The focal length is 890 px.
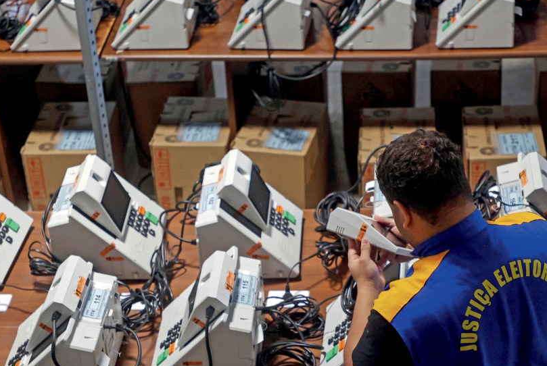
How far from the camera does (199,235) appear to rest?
99.9 inches

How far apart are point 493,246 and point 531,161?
100 centimetres

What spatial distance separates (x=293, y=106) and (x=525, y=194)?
5.22 ft

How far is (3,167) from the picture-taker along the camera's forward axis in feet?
12.9

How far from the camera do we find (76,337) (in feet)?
7.20

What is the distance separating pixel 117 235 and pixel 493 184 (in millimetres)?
1148

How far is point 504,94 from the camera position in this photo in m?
4.96

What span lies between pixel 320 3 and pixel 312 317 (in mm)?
1845

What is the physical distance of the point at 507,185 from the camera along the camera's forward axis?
102 inches

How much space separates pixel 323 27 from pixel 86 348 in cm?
195

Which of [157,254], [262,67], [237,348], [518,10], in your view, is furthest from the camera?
[262,67]

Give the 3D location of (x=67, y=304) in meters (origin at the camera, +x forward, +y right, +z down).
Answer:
(2.22, -0.52, 0.30)

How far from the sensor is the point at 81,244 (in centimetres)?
259

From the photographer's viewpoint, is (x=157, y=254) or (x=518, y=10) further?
(x=518, y=10)

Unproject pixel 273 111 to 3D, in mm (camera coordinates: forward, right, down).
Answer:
(3884, 0, -313)

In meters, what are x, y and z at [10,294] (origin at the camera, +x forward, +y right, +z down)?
(2.64, -0.79, 0.33)

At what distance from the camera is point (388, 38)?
3447mm

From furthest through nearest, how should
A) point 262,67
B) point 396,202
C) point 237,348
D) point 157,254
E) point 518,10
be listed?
1. point 262,67
2. point 518,10
3. point 157,254
4. point 237,348
5. point 396,202

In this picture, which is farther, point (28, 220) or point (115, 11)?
point (115, 11)

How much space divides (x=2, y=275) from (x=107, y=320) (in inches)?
21.1

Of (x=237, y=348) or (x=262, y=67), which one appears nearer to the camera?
(x=237, y=348)

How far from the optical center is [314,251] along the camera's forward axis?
2.76 m

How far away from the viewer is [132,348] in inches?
95.2
